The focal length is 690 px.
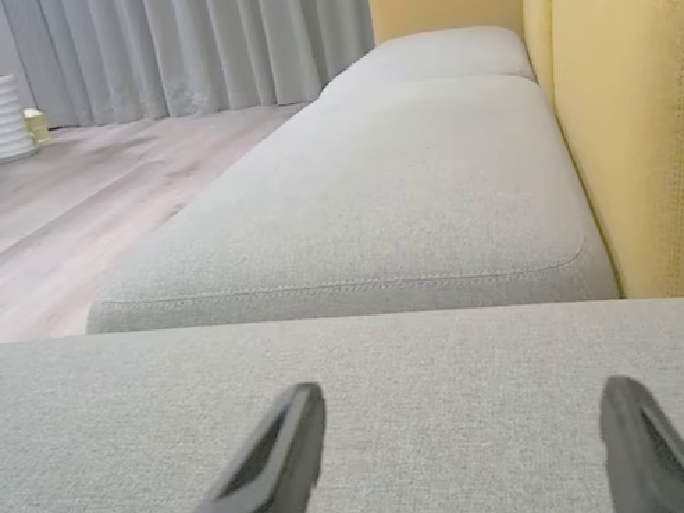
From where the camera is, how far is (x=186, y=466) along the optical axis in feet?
1.18

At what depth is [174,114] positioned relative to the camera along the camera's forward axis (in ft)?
13.62

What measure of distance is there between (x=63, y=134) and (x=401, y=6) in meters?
2.18

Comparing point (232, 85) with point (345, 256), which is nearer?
point (345, 256)

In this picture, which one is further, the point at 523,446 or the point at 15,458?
the point at 15,458

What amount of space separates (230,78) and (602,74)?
3.44m

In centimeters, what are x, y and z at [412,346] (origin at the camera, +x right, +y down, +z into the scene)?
(4.6, 5.9, 44.6)

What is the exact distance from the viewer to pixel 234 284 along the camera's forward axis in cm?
71.6

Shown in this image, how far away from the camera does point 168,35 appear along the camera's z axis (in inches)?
158.04

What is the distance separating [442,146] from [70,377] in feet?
2.07

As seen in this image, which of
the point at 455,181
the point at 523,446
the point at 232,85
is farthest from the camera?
the point at 232,85

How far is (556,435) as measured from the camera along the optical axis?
32.2 centimetres

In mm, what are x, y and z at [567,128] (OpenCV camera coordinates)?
(388, -221, 1170)

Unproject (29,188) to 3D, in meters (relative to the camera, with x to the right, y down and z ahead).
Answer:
(-1.207, -0.252, 2.954)

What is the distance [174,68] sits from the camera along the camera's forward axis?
4.07m

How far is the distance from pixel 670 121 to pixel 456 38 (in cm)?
197.8

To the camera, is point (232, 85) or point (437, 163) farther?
point (232, 85)

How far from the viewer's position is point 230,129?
3.54 metres

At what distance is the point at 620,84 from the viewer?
675 millimetres

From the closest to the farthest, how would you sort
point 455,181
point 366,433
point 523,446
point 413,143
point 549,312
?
point 523,446, point 366,433, point 549,312, point 455,181, point 413,143

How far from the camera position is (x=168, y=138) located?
3.55 m

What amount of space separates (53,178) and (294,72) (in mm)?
1448

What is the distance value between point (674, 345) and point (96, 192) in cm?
256.3
